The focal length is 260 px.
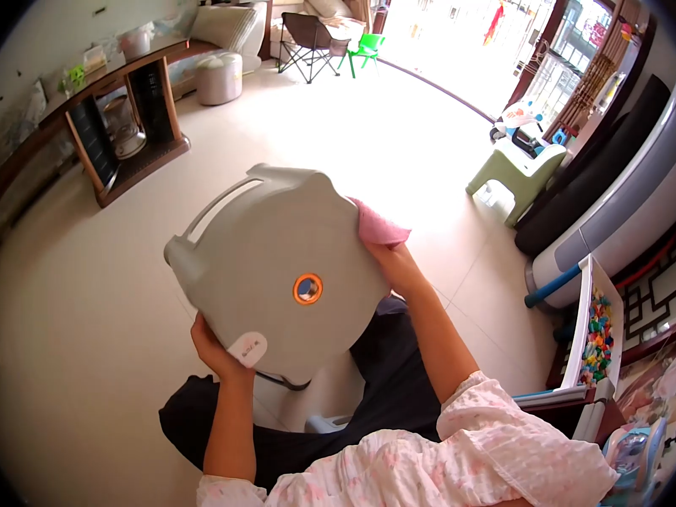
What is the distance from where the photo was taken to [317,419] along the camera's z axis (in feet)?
2.195

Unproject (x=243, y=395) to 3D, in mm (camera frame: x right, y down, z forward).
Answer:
(-127, 190, 294)

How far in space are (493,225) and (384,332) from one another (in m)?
1.055

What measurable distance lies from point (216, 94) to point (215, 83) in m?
0.093

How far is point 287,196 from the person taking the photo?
0.929 ft

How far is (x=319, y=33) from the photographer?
142.6 centimetres

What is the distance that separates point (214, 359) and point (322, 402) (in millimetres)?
596

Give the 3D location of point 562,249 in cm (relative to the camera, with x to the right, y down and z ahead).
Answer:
(108.1, -2.7, 90.5)

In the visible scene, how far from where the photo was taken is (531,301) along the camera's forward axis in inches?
41.70

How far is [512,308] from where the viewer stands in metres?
1.055

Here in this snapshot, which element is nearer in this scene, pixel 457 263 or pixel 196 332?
pixel 196 332

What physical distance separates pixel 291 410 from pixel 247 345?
1.887 ft

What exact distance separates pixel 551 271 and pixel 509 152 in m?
0.877

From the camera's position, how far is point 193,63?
131.4 centimetres

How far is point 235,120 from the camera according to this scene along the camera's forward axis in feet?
4.925

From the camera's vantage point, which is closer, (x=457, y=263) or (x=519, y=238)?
(x=457, y=263)

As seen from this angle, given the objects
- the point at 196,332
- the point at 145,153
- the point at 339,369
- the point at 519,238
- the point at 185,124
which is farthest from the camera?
the point at 185,124

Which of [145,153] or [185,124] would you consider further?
[185,124]

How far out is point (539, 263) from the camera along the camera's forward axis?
1.081m

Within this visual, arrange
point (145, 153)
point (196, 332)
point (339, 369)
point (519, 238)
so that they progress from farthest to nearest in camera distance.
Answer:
point (519, 238) → point (145, 153) → point (339, 369) → point (196, 332)

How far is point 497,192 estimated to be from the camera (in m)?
1.541

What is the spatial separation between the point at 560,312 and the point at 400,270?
1.445m

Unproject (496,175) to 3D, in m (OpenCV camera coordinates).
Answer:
(0.879, -0.439, 1.206)
